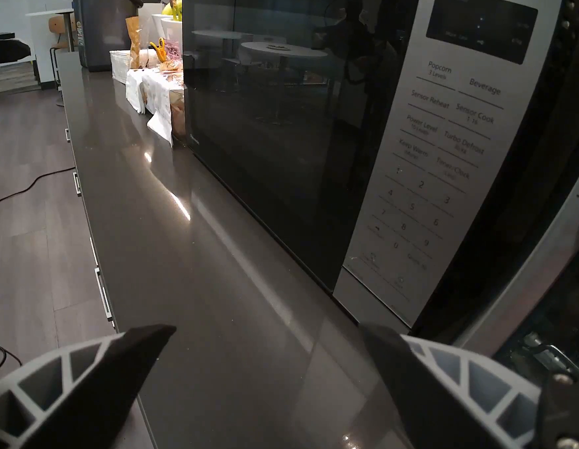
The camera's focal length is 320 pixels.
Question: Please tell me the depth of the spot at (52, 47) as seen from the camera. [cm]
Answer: about 352.9 cm

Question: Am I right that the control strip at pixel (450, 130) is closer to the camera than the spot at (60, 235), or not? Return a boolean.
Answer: true

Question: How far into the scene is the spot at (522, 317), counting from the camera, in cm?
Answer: about 18.2 cm

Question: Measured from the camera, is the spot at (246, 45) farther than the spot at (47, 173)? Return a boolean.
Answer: false

